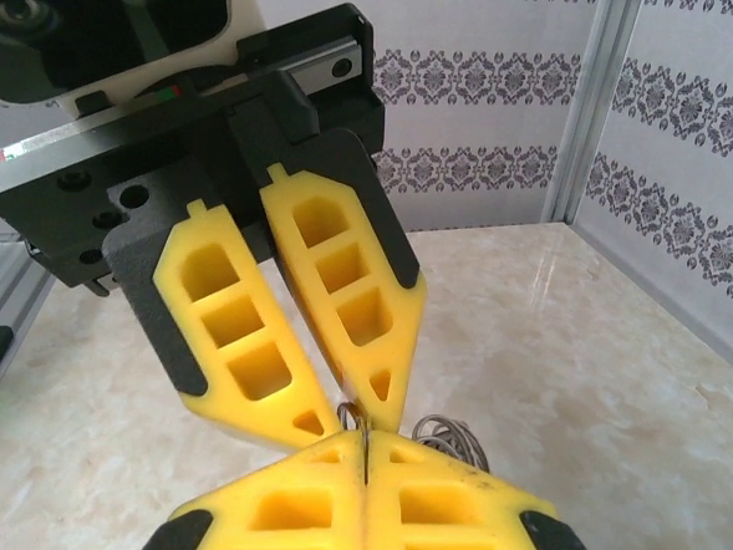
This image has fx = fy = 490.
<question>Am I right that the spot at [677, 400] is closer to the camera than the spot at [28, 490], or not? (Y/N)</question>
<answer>N</answer>
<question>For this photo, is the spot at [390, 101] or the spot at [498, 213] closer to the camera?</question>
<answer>Pretty sure it's the spot at [390, 101].</answer>
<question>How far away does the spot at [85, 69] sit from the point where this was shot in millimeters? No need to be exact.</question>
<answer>92 mm or so.</answer>
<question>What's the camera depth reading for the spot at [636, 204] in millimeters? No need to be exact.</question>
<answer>The depth is 670 mm.</answer>
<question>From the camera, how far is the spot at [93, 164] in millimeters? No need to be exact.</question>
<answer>Looks like 106 mm.</answer>
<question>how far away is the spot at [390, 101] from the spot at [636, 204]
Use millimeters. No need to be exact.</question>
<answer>Best guess: 368 mm.</answer>
